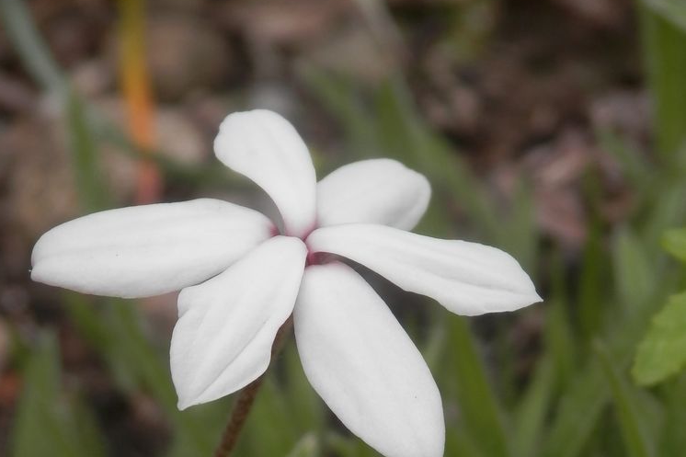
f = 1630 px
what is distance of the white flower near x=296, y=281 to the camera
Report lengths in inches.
3.8
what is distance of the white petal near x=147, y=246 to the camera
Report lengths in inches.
3.9
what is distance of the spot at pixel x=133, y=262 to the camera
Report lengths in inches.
3.8
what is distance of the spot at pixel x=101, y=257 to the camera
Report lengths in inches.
3.8
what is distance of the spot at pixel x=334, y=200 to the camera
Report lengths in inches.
4.2
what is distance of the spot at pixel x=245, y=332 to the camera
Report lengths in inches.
3.7
